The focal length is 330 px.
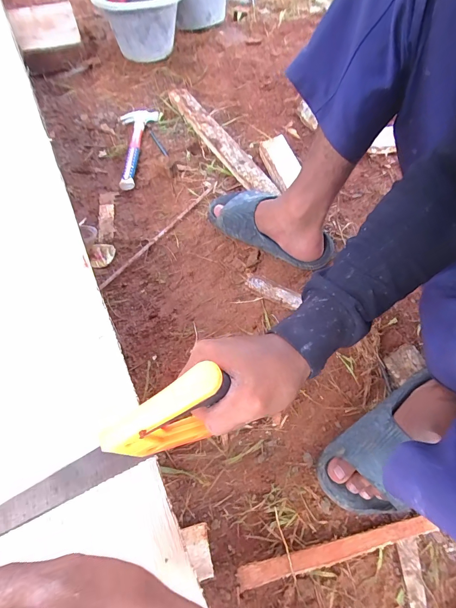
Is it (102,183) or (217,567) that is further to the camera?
(102,183)

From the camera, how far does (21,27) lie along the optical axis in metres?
0.99

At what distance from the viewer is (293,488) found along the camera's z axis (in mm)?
466

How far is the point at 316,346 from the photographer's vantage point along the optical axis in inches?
10.71

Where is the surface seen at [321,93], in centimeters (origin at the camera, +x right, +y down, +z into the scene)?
(13.3, -30.2, 48.4)

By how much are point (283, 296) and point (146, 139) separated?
0.59 meters

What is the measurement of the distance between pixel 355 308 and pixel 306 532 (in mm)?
335

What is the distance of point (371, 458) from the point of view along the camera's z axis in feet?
1.42

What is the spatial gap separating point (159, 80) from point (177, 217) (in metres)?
0.57

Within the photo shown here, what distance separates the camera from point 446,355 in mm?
317

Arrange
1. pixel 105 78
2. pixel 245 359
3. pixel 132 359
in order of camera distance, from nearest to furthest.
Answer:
pixel 245 359 < pixel 132 359 < pixel 105 78

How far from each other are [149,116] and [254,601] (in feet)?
3.38

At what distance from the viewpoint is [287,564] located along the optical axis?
40.7 centimetres

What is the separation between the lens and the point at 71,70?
971mm

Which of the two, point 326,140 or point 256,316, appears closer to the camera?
point 326,140

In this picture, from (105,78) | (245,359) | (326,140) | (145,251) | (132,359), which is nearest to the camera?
(245,359)

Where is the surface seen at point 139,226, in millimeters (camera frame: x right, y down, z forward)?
(-195, -170, 730)

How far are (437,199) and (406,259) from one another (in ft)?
0.18

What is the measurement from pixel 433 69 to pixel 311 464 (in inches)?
20.37

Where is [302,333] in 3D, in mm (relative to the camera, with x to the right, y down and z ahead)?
(61, 24, 276)

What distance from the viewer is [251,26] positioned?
1.24 metres

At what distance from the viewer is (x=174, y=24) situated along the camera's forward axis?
3.397ft

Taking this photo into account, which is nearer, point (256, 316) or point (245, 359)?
point (245, 359)
